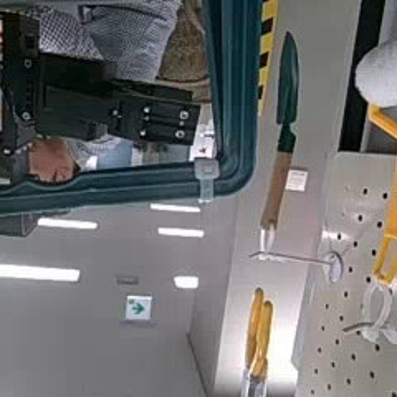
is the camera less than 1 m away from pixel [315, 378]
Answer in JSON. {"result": true}
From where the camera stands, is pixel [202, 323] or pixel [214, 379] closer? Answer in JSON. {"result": "pixel [214, 379]"}
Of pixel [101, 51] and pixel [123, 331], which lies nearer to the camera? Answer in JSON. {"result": "pixel [101, 51]"}
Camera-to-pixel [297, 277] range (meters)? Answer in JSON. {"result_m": 2.09}
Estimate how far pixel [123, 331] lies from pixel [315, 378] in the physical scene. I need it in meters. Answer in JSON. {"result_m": 2.70}
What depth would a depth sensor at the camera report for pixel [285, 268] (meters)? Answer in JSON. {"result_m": 2.10}
